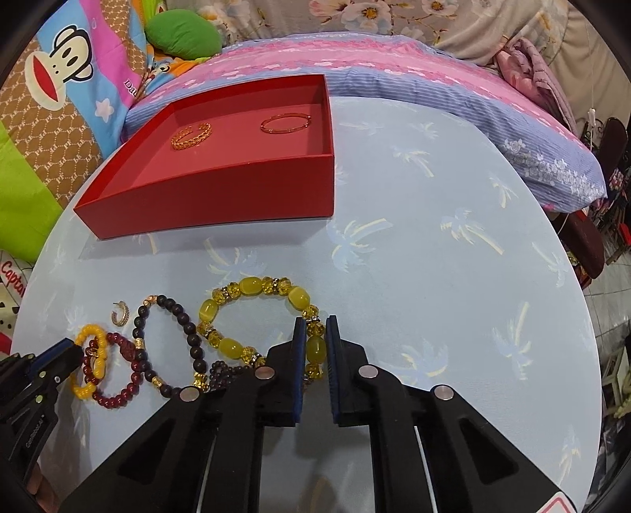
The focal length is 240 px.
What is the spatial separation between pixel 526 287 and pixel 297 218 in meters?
0.18

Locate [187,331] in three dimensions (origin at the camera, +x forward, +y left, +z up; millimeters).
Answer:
(124, 74, -38)

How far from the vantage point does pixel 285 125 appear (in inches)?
10.08

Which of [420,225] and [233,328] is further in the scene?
[420,225]

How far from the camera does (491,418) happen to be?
3.49 inches

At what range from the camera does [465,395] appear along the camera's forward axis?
0.10 meters

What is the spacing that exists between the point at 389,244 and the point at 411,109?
26.5 cm

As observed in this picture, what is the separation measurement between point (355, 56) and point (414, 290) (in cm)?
59.1

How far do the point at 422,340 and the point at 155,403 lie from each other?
158mm

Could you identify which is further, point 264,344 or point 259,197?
point 259,197

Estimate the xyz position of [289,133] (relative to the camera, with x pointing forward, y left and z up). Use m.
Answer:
(0.242, 0.030, 0.146)

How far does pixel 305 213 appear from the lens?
16.2 centimetres

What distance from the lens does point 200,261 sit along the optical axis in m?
0.15

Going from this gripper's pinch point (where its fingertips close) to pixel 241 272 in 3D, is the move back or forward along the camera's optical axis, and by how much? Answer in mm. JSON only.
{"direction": "forward", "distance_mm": 19}

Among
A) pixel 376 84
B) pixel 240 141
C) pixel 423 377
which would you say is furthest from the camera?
pixel 376 84

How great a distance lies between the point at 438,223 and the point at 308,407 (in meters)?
0.15

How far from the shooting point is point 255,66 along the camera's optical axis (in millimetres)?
384

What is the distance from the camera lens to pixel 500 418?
0.286ft

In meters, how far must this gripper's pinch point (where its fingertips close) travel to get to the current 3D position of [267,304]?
0.03

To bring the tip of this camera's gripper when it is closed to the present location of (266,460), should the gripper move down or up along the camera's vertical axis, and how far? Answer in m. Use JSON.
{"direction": "down", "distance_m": 0.059}

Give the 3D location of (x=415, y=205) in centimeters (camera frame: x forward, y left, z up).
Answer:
(17.2, -7.5, 4.6)

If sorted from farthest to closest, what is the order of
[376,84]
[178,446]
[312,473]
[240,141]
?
[376,84] > [240,141] > [312,473] > [178,446]

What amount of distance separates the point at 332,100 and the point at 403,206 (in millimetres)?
239

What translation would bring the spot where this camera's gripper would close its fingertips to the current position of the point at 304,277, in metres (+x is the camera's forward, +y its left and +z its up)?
(0.015, 0.008, 0.030)

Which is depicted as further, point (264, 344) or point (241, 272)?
point (241, 272)

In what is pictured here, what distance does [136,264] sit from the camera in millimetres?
157

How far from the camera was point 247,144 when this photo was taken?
23.6 cm
